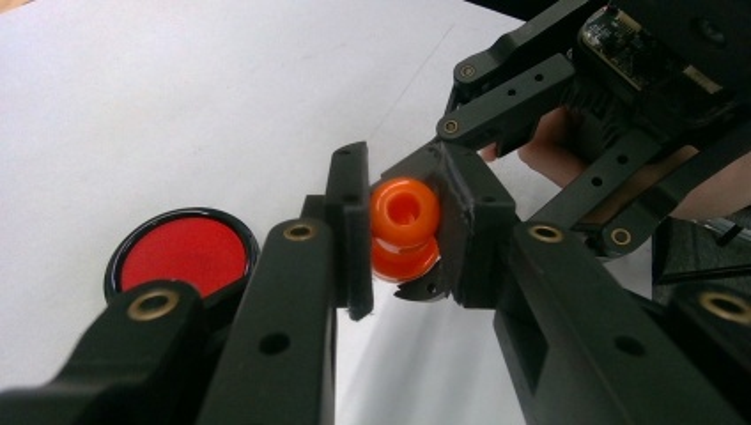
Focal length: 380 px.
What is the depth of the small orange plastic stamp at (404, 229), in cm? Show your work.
Real size ≈ 2.8 cm
Endpoints: (404, 177), (404, 280)
Size in the image = 280 − 177 = 103 px
Depth = focal length × real size ÷ size in the image = 380 × 2.8 ÷ 103 = 10.3 cm
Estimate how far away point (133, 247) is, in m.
0.18
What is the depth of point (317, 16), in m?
0.36
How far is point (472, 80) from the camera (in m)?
0.13
